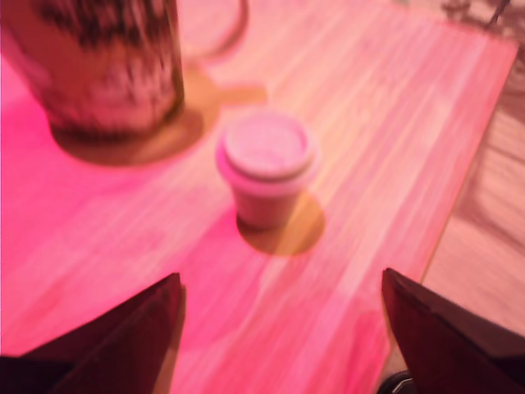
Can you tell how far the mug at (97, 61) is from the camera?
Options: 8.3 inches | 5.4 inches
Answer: 5.4 inches
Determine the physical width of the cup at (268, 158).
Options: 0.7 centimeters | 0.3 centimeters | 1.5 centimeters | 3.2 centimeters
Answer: 3.2 centimeters
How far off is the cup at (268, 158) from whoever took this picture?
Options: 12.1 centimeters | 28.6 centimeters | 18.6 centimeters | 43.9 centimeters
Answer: 12.1 centimeters
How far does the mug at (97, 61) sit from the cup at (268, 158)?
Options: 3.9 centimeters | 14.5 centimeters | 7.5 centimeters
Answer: 7.5 centimeters
